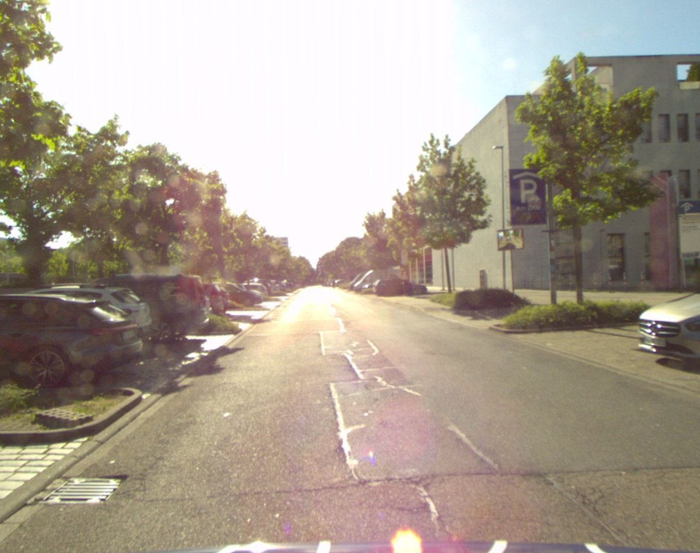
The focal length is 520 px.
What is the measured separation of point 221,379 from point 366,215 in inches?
1711

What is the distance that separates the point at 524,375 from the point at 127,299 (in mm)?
8084

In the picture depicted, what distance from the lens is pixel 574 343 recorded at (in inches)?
460

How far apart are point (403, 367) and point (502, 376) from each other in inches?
69.4

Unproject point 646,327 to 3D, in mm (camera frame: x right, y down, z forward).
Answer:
(4753, 838, 8703)

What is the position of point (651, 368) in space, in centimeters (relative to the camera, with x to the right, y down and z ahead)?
(487, 151, 873)

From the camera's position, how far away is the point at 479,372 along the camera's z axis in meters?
8.57

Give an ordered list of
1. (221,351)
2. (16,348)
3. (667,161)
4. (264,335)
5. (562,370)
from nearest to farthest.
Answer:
(16,348) < (562,370) < (221,351) < (264,335) < (667,161)

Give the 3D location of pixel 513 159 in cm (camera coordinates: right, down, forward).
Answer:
(1270, -922, 4200)

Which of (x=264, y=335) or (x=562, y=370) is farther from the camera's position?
(x=264, y=335)

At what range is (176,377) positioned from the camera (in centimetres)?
922

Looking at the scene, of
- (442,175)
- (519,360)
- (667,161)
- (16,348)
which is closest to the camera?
(16,348)

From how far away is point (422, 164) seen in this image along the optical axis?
1093 inches

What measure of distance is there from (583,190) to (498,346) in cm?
545

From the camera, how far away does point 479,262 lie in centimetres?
5044

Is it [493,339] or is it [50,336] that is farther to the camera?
[493,339]

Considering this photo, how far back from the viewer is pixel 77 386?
838 centimetres

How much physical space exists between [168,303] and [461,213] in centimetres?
1684

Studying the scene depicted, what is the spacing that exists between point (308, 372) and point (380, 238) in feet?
134

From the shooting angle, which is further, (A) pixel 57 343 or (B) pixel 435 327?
(B) pixel 435 327

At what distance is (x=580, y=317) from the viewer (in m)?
13.9

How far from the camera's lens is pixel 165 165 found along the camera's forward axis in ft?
52.5

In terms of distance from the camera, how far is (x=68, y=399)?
7.03 metres
